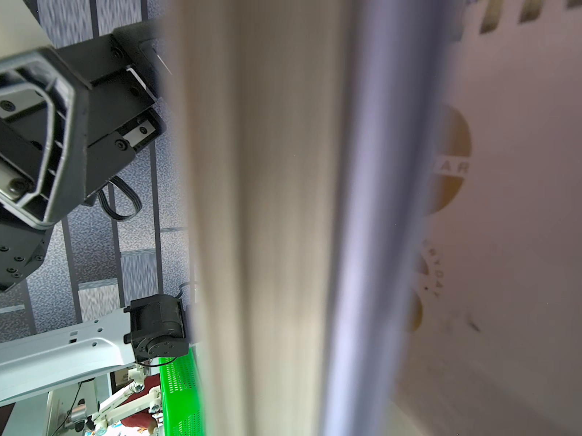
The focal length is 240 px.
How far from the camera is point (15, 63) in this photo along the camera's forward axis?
0.081 m

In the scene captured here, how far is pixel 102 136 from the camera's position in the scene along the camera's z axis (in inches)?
6.09

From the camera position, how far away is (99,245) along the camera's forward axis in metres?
0.596

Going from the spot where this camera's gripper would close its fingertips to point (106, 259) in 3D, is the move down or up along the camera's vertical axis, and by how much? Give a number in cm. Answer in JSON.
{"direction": "down", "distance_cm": 4.9}

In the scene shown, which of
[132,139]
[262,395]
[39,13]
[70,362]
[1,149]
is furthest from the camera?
[39,13]

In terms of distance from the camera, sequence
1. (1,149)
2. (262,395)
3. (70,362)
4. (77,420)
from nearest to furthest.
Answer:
(262,395) → (1,149) → (70,362) → (77,420)

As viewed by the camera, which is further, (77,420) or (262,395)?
(77,420)

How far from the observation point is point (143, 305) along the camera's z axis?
369mm

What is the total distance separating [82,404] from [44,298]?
0.423 m

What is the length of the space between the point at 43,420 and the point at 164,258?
1.807ft

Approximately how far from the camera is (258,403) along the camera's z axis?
8.0 centimetres

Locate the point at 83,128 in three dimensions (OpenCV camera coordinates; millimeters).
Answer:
(-88, -35, 101)

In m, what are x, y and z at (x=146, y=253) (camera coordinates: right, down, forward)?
(-0.395, 0.091, 0.655)

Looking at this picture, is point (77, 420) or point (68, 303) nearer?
point (68, 303)

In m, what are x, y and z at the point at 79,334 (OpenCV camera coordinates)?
(-0.283, 0.145, 0.317)

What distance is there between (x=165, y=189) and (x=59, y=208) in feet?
1.894

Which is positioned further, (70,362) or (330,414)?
(70,362)

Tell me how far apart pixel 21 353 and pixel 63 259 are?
35.6 cm

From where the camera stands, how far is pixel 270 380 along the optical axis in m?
0.079

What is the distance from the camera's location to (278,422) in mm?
62

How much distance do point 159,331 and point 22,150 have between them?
31.3 centimetres

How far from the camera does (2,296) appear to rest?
52.6 centimetres

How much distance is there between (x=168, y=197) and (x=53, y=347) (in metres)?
0.408

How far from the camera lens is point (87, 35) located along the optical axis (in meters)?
0.502

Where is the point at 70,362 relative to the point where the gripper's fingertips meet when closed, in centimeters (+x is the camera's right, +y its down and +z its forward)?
(-29.0, 12.7, 21.9)

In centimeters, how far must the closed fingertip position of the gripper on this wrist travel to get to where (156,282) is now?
71.5
